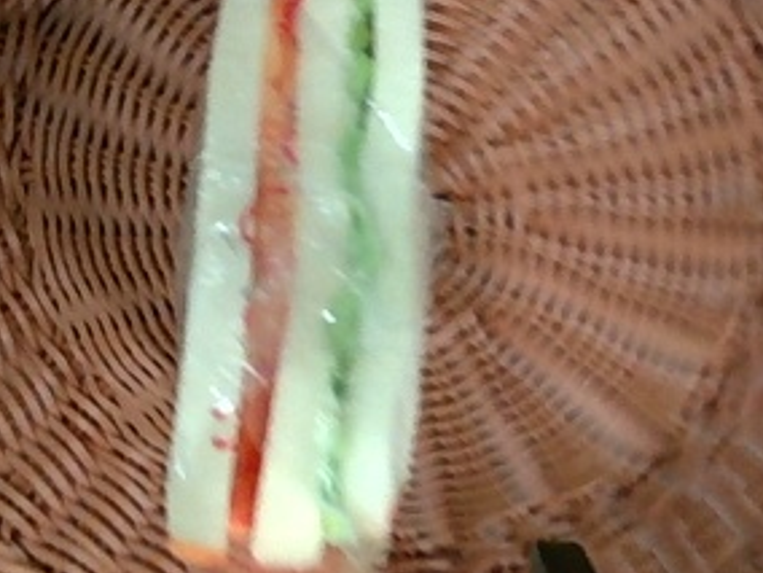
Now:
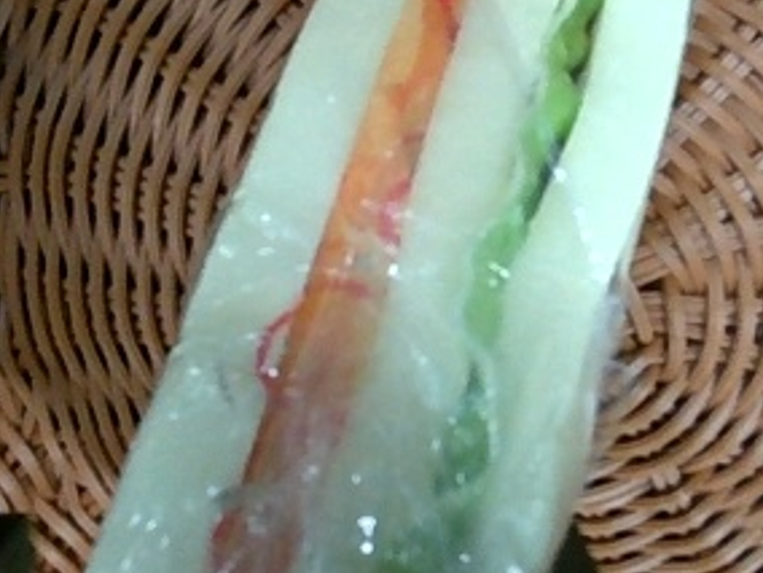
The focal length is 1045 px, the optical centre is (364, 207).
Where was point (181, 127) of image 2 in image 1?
[140, 126]
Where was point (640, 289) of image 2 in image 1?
[433, 196]
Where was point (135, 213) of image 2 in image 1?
[116, 185]
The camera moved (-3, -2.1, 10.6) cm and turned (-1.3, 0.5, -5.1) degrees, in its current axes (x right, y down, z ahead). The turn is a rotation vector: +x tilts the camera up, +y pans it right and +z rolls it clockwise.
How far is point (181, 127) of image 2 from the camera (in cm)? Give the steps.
Same point in image 1: (140, 126)
Lens distortion: small
With the camera's turn undone = (140, 126) rotated by (1.3, -0.5, 5.1) degrees = (139, 82)
Shift in y = 82 - 127 = -45 px
Pixels from centre = 82 - 207 = -125 px
Depth = (focal length * move down - pixels from centre * move ahead) / shift = (1045 * (-2.1) - (-125) * 10.6) / (-45) = (-2194.5 - (-1325)) / (-45) = -869.5 / (-45) = 19.3 cm
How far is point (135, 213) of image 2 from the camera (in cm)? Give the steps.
Same point in image 1: (116, 185)
Lens distortion: small
With the camera's turn undone = (116, 185) rotated by (1.3, -0.5, 5.1) degrees = (110, 139)
Shift in y = 139 - 213 = -74 px
Pixels from centre = 139 - 207 = -68 px
Depth = (focal length * move down - pixels from centre * move ahead) / shift = (1045 * (-2.1) - (-68) * 10.6) / (-74) = (-2194.5 - (-720.8)) / (-74) = -1473.7 / (-74) = 19.9 cm
